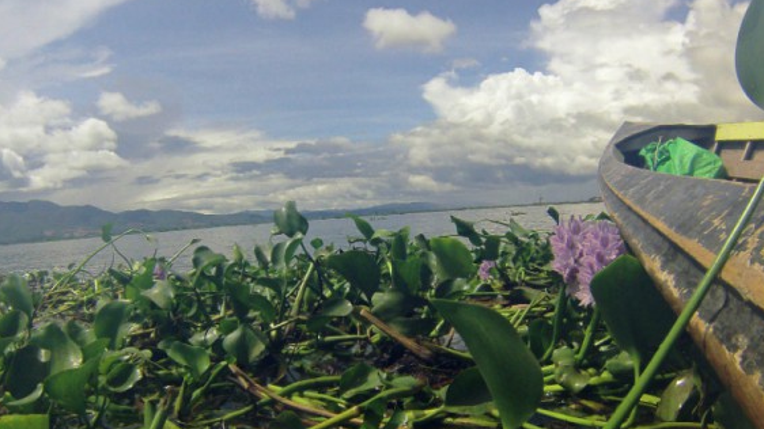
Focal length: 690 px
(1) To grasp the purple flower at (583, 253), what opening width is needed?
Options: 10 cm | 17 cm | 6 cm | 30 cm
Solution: 10 cm
